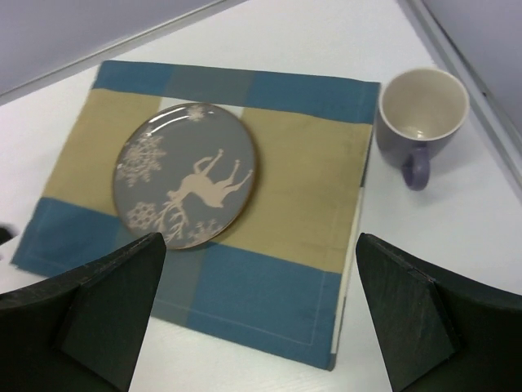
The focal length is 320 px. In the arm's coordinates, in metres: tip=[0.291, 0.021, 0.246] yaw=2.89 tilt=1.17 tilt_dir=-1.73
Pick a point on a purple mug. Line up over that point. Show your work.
Purple mug: pixel (419, 111)
Spot straight below the gripper: (304, 274)
Error right in the picture ≈ 0.140 m
Error up in the picture ≈ 0.175 m
Picture right, in the arm's axes = (cos(yaw), sin(yaw)) = (cos(2.89), sin(2.89)) = (-0.969, 0.249)
Picture up, in the arm's axes = (-sin(yaw), cos(yaw)) = (-0.249, -0.969)
Move = error right * picture right + error up * picture up = 0.140 * (-0.969, 0.249) + 0.175 * (-0.249, -0.969) = (-0.179, -0.135) m
Goal = tip + move = (0.291, 0.021) + (-0.179, -0.135) = (0.112, -0.114) m
Length of the move = sqrt((-0.179)^2 + (-0.135)^2) = 0.224 m
Already lined up (within 0.02 m)? 0.224 >= 0.02, so no
